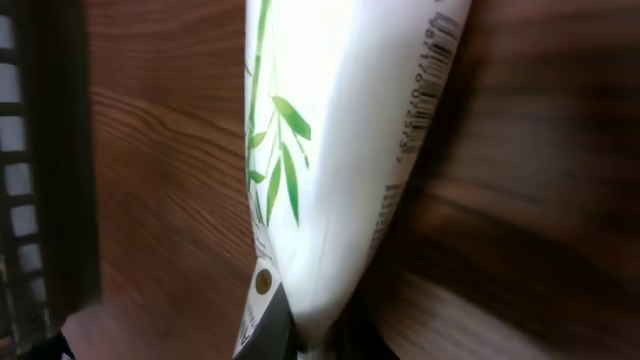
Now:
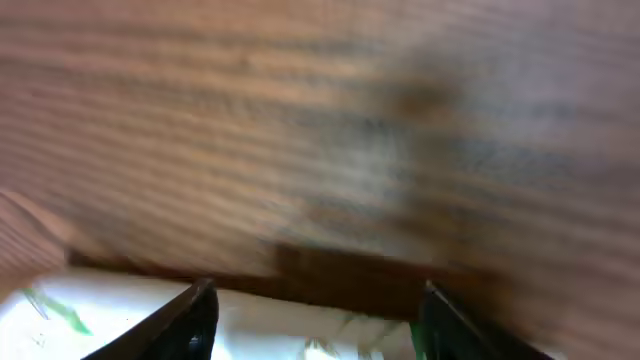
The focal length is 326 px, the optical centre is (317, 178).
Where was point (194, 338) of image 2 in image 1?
on the gripper
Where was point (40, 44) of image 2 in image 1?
out of view
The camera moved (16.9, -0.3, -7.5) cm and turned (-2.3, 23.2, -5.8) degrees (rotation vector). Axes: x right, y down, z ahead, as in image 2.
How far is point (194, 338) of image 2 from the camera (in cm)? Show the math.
Same point in image 1: it moves with the camera, so can't triangulate
Depth by eye ≈ 7.9 cm
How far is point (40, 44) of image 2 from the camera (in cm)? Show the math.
Same point in image 1: out of view, so can't triangulate
Depth by eye ≈ 15.2 cm
